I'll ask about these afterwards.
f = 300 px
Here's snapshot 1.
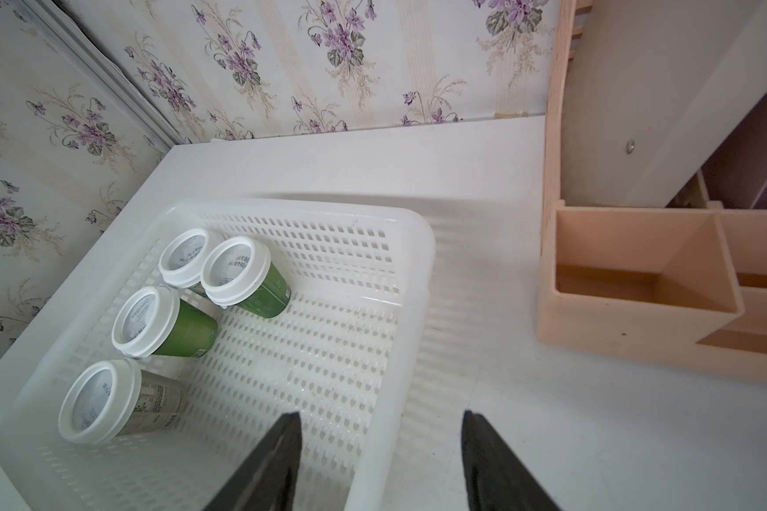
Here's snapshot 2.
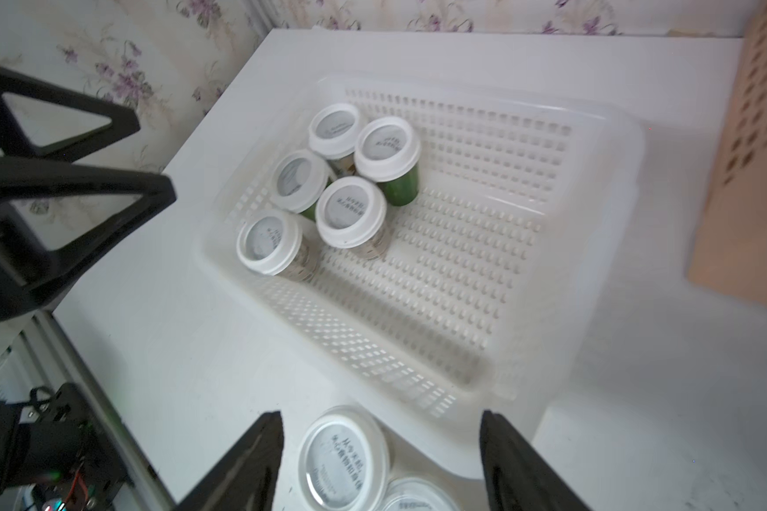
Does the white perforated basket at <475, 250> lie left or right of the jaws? Right
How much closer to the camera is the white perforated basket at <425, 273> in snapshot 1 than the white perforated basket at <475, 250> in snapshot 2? 11.6 centimeters
